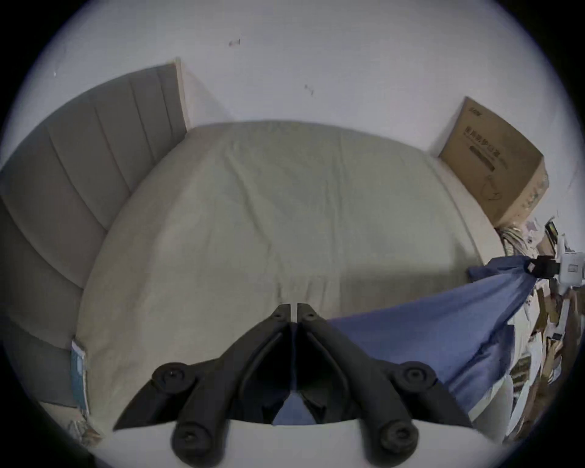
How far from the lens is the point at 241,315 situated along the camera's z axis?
225mm

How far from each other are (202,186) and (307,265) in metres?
0.32

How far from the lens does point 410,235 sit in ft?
1.13

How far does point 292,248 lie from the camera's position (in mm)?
299

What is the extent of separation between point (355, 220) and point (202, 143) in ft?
1.96

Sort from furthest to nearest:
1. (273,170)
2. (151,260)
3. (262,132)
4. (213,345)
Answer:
1. (262,132)
2. (273,170)
3. (151,260)
4. (213,345)

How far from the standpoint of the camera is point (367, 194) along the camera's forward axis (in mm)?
410

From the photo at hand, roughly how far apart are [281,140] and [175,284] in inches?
21.40

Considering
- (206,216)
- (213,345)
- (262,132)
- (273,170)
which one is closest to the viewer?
(213,345)

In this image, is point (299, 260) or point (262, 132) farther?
point (262, 132)

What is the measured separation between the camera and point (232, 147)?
51.0cm

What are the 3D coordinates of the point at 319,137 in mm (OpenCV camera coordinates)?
(105, -378, 603)

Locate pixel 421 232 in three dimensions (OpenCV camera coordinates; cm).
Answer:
(32.0, -0.6, 35.4)

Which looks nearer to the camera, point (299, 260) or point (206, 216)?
point (299, 260)

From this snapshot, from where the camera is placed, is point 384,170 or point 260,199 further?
point 384,170

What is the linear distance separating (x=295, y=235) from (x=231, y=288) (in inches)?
5.72

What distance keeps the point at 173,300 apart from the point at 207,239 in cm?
12.6

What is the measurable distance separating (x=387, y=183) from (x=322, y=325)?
50.6 centimetres

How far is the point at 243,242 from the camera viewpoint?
29.8 cm

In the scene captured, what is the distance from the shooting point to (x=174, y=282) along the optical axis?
23.9 cm

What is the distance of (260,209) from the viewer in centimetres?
34.6

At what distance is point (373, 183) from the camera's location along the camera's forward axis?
0.45 metres

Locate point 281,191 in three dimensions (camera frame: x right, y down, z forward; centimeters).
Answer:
(-2.5, -9.8, 38.4)
